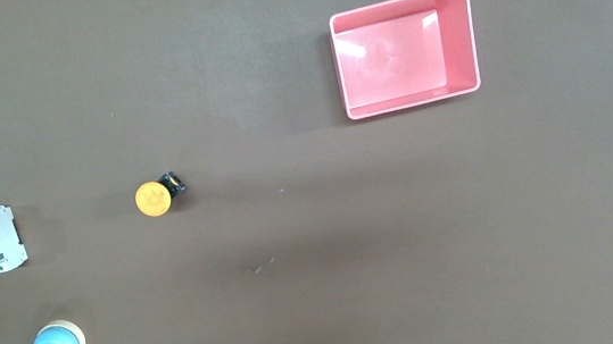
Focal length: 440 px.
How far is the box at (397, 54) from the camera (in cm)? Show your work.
Physical span ≈ 15.1 cm
Edge pixels: (337, 70), (473, 36)
Span in pixels = sqrt((473 - 337)^2 + (70 - 36)^2) = 140 px
Depth = focal length * physical span / span in pixels = 440 * 15.1 / 140 = 47.5 cm
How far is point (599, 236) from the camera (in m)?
0.579
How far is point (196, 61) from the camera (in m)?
0.528
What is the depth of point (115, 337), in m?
0.615
